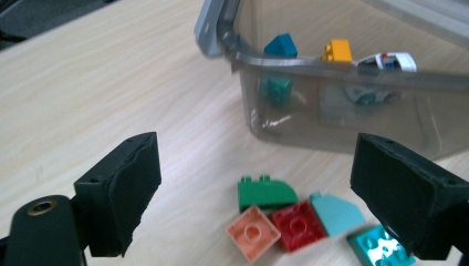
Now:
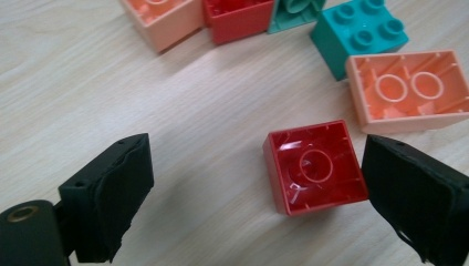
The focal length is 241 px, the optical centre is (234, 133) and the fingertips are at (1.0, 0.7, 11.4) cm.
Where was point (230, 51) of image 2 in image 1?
[295, 255]
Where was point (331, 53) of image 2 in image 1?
[364, 261]
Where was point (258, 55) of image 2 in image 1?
[314, 258]
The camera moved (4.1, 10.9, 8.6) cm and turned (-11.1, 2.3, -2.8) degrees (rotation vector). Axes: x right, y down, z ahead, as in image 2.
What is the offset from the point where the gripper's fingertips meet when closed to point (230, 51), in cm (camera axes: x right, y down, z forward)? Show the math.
Match in image 1: (295, 255)
Lens distortion: small
Without the rotation = (295, 255) rotated by (11.1, -2.3, 2.8) degrees = (276, 203)
Disparity in y = 203 − 51 = 152 px
Pixels from centre = 203 − 133 = 70 px
Depth = (focal length × move down − pixels from centre × move ahead) ÷ disparity = (241 × 10.9 − 70 × 8.6) ÷ 152 = (2626.9 − 602) ÷ 152 = 2024.9 ÷ 152 = 13.3 cm
Right of the camera = (x − centre x) × depth ÷ focal length = (230 − 234) × 13.3 ÷ 241 = -0.2 cm
Down from the camera = (y − centre y) × depth ÷ focal length = (51 − 133) × 13.3 ÷ 241 = -4.5 cm
From the fingertips = (right, down, depth) − fingertips = (-0.2, -4.5, 13.3) − (1.0, 0.7, 11.4) = (-1.2, -5.2, 1.9) cm
Between the fingers? no
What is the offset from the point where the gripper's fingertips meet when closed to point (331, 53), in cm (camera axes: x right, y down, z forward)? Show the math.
Match in image 1: (364, 261)
Lens distortion: small
Without the rotation = (364, 261) rotated by (11.1, -2.3, 2.8) degrees = (338, 210)
Disparity in y = 210 − 53 = 157 px
Pixels from centre = 210 − 133 = 77 px
Depth = (focal length × move down − pixels from centre × move ahead) ÷ disparity = (241 × 10.9 − 77 × 8.6) ÷ 157 = (2626.9 − 662.2) ÷ 157 = 1964.7 ÷ 157 = 12.5 cm
Right of the camera = (x − centre x) × depth ÷ focal length = (331 − 234) × 12.5 ÷ 241 = 5.0 cm
Down from the camera = (y − centre y) × depth ÷ focal length = (53 − 133) × 12.5 ÷ 241 = -4.1 cm
From the fingertips = (right, down, depth) − fingertips = (5.0, -4.1, 12.5) − (1.0, 0.7, 11.4) = (4.0, -4.8, 1.1) cm
Between the fingers? no
